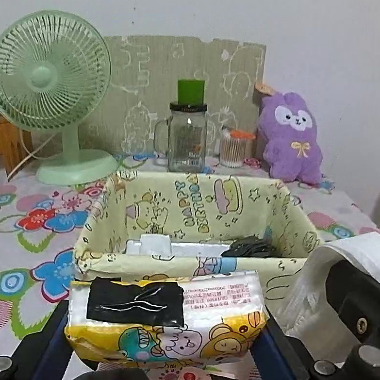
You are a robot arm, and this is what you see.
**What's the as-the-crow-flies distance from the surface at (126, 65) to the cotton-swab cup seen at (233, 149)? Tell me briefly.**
Best guess: 30.6 cm.

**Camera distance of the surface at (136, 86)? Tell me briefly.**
Depth: 65.2 cm.

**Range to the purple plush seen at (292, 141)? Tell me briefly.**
The camera is 59.4 cm from the purple plush seen at (292, 141).

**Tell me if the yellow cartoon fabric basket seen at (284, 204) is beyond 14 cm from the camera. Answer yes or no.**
Yes

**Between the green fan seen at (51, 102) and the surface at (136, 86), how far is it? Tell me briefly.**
About 26.0 cm.

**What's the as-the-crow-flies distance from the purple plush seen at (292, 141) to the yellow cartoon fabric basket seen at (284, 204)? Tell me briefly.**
33.0 cm

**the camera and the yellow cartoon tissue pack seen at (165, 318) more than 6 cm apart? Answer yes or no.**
Yes

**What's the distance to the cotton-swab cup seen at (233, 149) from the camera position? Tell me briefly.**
The cotton-swab cup seen at (233, 149) sits about 64.4 cm away.

